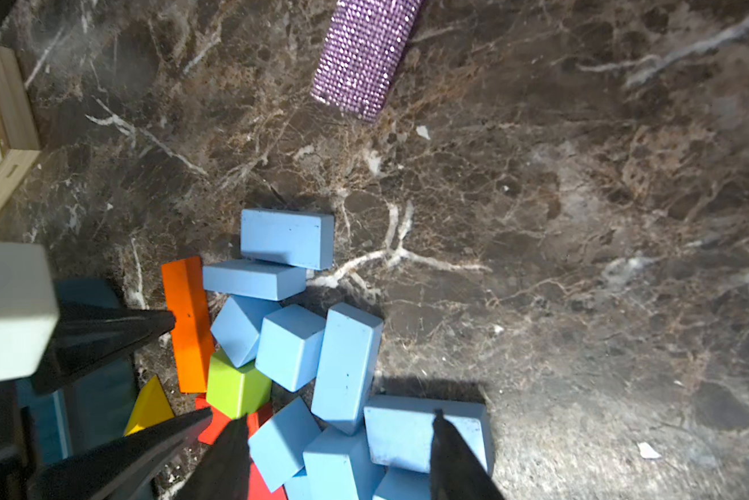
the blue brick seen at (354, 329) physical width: 0.031 metres
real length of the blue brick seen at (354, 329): 0.064 metres
